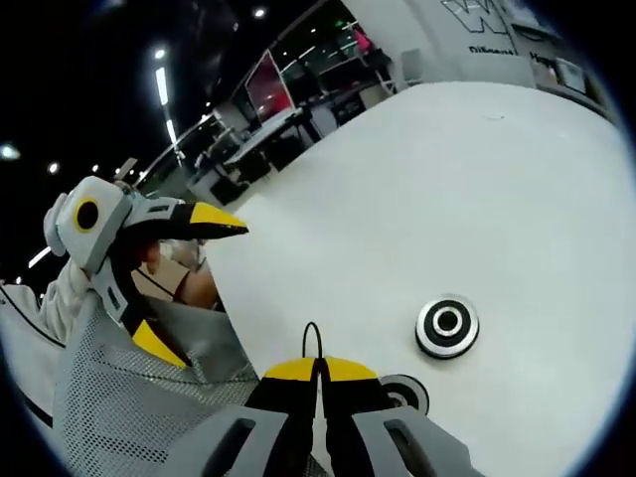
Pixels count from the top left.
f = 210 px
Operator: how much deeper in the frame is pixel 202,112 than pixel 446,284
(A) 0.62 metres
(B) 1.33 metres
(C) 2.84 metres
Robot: C
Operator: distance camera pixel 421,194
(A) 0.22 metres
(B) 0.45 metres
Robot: A
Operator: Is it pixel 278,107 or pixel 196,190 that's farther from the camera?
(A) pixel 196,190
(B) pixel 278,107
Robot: A
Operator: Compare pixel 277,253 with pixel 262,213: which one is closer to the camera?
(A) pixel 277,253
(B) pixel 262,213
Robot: A
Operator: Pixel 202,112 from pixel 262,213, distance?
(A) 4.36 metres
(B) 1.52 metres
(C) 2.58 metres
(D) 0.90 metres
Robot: A
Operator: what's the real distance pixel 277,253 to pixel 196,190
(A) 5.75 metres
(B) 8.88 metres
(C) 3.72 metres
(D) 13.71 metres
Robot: C
